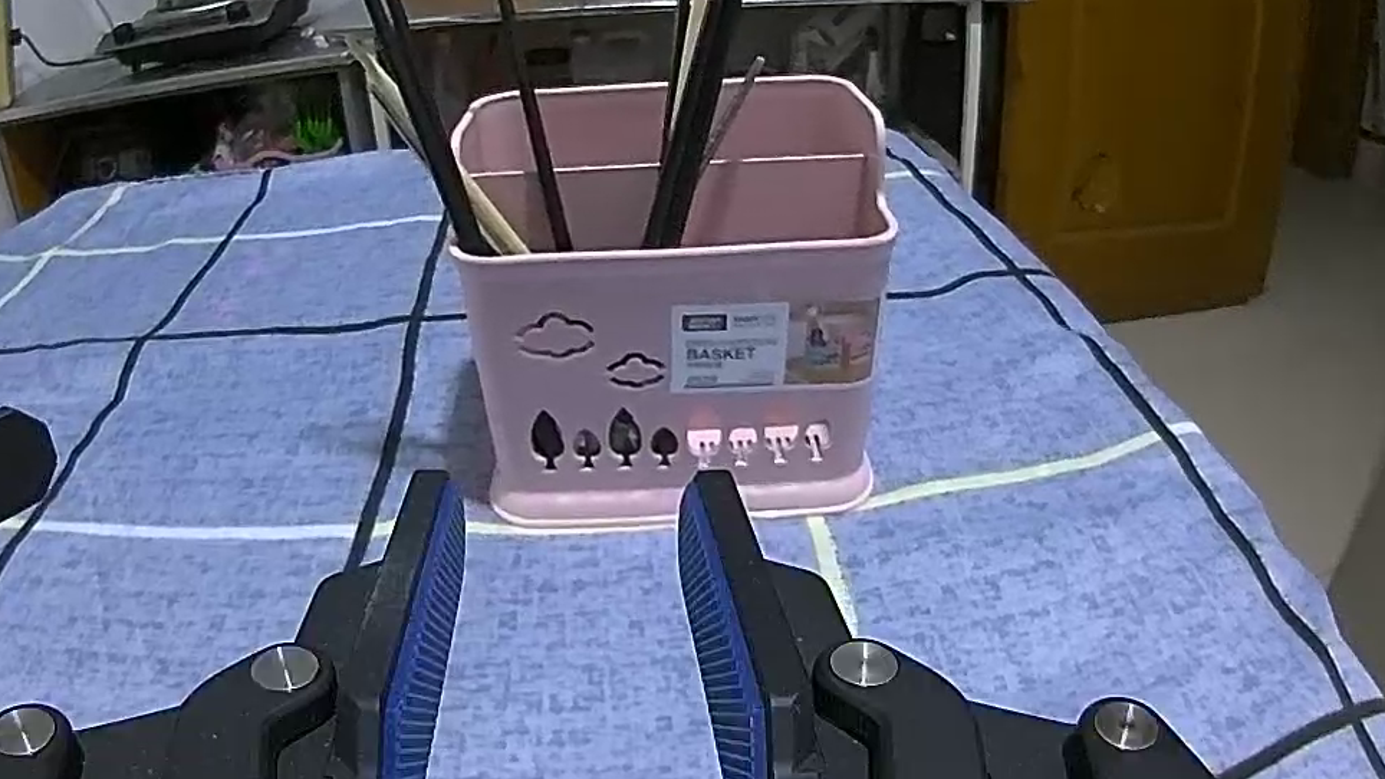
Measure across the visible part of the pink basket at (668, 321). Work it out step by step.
Actual span: about 13.9 cm
Opposite edges: (466, 312), (886, 288)
Span in the image = sqrt((886 - 466)^2 + (312 - 288)^2) = 421 px
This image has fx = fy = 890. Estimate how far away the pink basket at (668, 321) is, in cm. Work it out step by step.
Distance = focal length * actual span / span in the image = 890 * 13.9 / 421 = 29.4 cm
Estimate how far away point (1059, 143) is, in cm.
150.3
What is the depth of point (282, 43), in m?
1.414
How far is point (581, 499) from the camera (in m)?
0.323
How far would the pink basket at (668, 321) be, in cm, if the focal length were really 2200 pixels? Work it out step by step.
Distance = focal length * actual span / span in the image = 2200 * 13.9 / 421 = 72.6 cm
